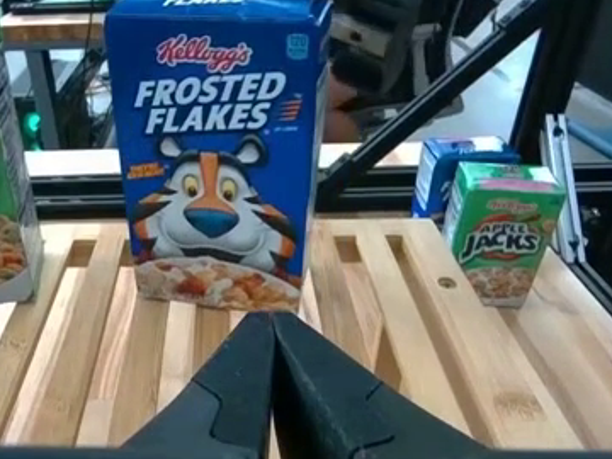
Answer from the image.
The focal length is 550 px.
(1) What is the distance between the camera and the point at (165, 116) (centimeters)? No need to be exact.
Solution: 19 centimeters
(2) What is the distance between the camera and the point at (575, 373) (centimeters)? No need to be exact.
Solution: 45 centimeters
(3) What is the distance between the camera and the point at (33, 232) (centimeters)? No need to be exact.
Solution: 23 centimeters
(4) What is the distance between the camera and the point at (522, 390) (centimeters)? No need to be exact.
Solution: 21 centimeters
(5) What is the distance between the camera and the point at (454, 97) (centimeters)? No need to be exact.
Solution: 59 centimeters
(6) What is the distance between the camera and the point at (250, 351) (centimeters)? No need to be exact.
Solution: 8 centimeters
